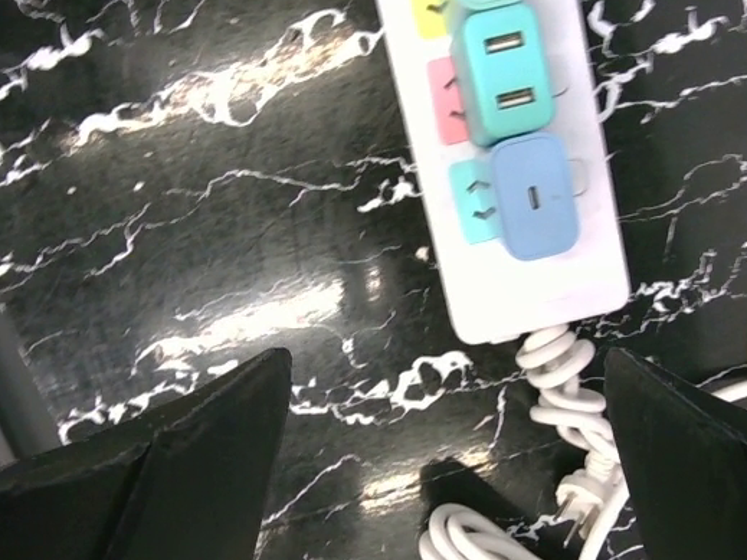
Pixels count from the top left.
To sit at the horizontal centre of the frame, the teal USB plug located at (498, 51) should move left.
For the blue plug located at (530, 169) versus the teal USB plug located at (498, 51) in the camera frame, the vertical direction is down.
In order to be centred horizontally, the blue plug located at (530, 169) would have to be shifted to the left.
